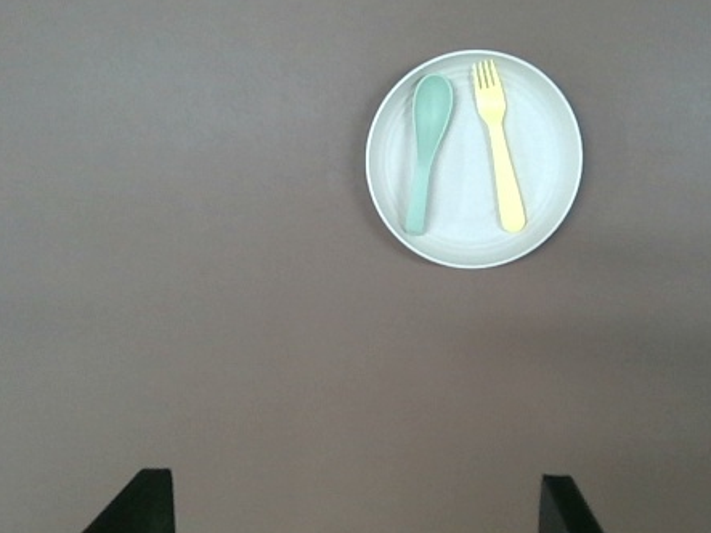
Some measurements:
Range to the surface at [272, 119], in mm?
608 millimetres
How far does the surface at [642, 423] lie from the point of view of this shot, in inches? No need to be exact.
24 inches
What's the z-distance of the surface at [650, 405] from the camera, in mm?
613 millimetres
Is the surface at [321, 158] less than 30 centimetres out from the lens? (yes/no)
No
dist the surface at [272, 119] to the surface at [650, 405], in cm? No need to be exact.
48 centimetres
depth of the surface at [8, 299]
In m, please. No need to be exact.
0.66 metres
